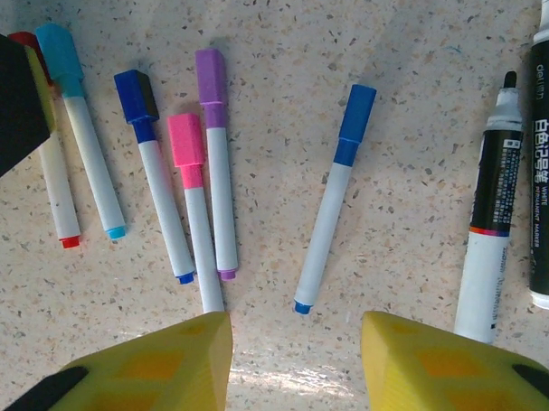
**Question:** If the column index for the purple cap located at [212, 87] were accidentally copied from the blue cap located at [354, 121], would it be too small or too large, with columns numbered left to right?
A: too small B: too large
**Answer:** B

**Question:** Along the image's horizontal, which way should someone push the purple cap located at [212, 87] to move it toward the blue cap located at [354, 121], right or left?
A: left B: right
**Answer:** B

